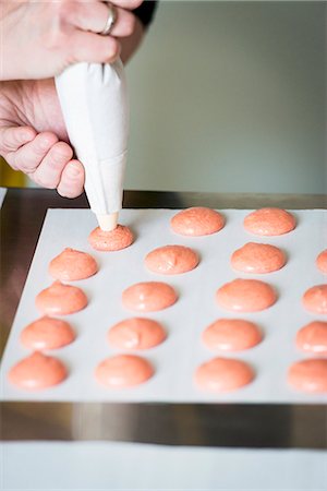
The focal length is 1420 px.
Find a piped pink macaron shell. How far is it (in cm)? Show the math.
Location: (222, 374)
Edge pixels: (194, 378), (253, 372)
Size in the image = √((253 - 194)² + (378 - 372)²) = 59 px
Physical size ≈ 3.6 cm
Depth = focal length × physical size / size in the image = 1420 × 3.6 / 59 = 86.6 cm
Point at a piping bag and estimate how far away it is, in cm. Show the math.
Location: (97, 131)
Edge pixels: (88, 63), (110, 229)
Size in the image = √((110 - 88)² + (229 - 63)²) = 167 px
Physical size ≈ 11.4 cm
Depth = focal length × physical size / size in the image = 1420 × 11.4 / 167 = 96.9 cm
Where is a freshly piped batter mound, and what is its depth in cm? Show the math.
Location: (245, 296)
Edge pixels: (216, 296), (275, 295)
Size in the image = √((275 - 216)² + (296 - 295)²) = 59 px
Physical size ≈ 4.0 cm
Depth = focal length × physical size / size in the image = 1420 × 4.0 / 59 = 96.3 cm
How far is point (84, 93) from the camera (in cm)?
95.0
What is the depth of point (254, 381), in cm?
88.0
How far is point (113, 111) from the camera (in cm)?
96.6
